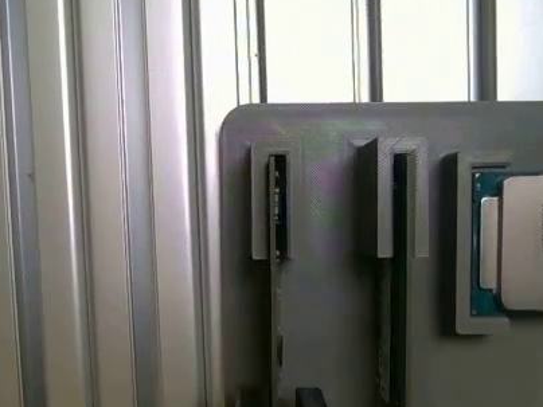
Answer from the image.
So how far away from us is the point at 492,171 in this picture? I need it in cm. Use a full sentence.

From where the picture was taken, the point at 492,171 is about 17.1 centimetres away.

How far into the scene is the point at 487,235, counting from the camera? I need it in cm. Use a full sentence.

The z-distance from the camera to the point at 487,235 is 16.8 centimetres.

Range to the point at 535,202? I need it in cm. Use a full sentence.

The point at 535,202 is at a depth of 16.8 centimetres.

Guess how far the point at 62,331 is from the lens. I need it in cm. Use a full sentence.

The distance from the camera to the point at 62,331 comes out to 17.6 centimetres.

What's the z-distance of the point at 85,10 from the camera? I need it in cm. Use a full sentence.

In this image, the depth of the point at 85,10 is roughly 18.3 centimetres.

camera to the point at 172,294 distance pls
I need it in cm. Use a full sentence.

The point at 172,294 has a depth from the camera of 17.9 centimetres.

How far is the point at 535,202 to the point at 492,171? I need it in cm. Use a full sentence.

From the point at 535,202 to the point at 492,171 it is 1.6 centimetres.

